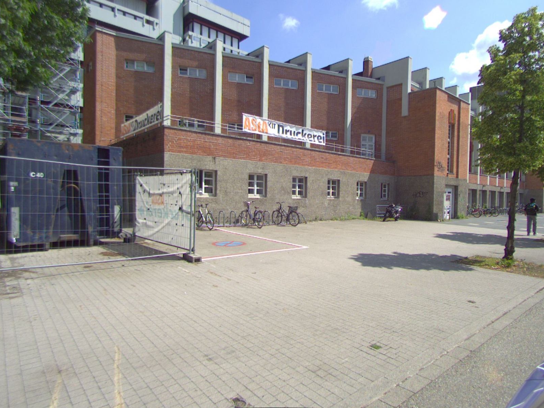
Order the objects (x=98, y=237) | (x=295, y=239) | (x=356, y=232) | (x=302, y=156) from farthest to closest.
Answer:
(x=302, y=156)
(x=356, y=232)
(x=295, y=239)
(x=98, y=237)

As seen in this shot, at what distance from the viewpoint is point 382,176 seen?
24.1 meters

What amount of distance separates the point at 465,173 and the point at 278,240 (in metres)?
21.8

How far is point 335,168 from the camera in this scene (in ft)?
67.9

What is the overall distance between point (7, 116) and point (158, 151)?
2073 cm

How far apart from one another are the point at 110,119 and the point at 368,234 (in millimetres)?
16975

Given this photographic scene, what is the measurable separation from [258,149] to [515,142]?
36.2 feet

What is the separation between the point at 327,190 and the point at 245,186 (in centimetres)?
599

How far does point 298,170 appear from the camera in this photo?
1866cm

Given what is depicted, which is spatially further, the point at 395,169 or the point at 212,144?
the point at 395,169

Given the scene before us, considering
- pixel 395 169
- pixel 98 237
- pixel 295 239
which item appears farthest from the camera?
pixel 395 169

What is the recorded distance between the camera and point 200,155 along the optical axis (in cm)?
1476

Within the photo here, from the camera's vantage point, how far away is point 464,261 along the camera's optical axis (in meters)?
8.47

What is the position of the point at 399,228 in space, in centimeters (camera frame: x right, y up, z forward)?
(617, -115, 1625)

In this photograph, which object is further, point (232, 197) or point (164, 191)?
point (232, 197)

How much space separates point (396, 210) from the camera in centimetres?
2148

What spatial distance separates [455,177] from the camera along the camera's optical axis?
25.1 meters

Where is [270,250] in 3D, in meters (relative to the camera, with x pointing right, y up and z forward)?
(-0.04, -1.20, 9.07)

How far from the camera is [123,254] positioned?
26.5 feet

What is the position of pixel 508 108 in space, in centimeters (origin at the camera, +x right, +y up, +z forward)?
(581, 225, 818)

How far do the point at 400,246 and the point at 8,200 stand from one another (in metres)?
10.6

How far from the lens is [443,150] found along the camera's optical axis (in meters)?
23.8

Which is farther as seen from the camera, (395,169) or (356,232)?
(395,169)
